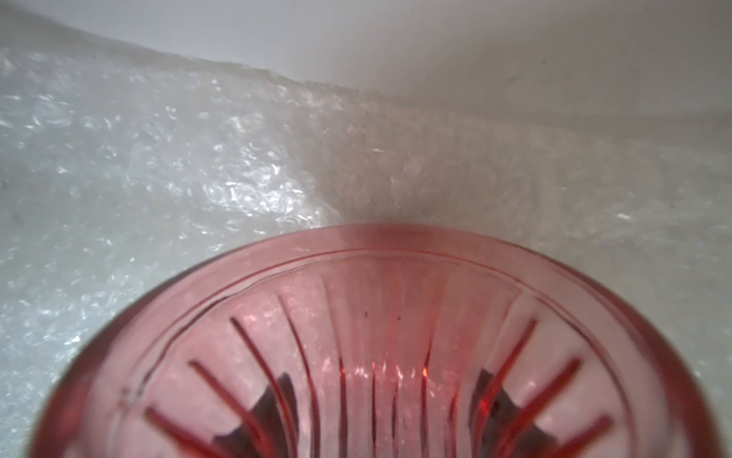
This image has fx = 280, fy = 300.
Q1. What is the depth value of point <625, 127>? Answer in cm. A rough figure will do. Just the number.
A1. 9

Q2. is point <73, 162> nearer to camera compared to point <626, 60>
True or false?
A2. False

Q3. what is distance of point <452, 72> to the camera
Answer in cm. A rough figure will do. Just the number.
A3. 9

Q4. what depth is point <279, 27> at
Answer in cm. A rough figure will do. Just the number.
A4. 9

